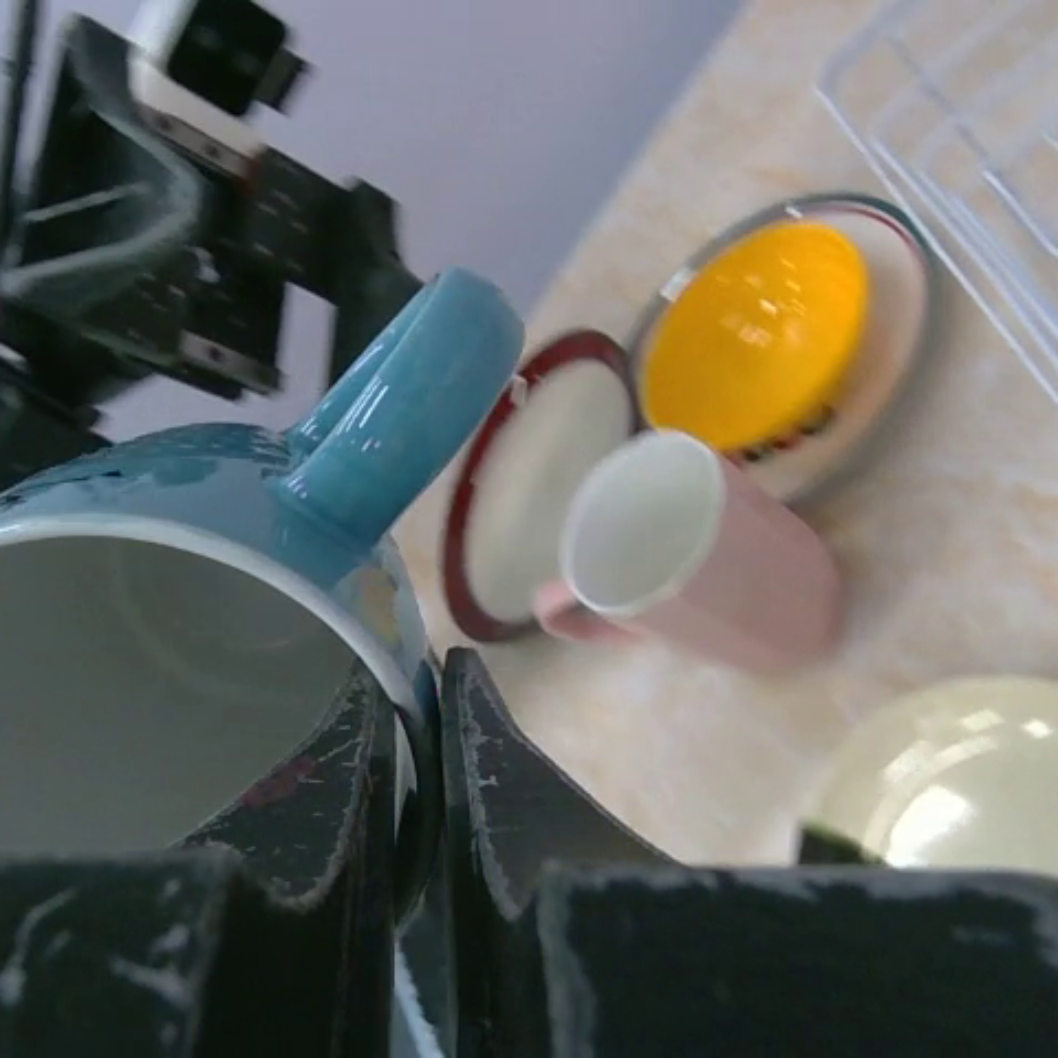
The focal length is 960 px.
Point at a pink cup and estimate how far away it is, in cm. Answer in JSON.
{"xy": [702, 571], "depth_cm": 36.2}
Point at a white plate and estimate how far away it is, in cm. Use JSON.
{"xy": [999, 772], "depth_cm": 34.9}
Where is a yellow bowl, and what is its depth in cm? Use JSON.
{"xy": [752, 342], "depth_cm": 48.3}
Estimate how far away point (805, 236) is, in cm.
47.0
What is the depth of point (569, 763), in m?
0.522
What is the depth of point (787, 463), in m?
0.483
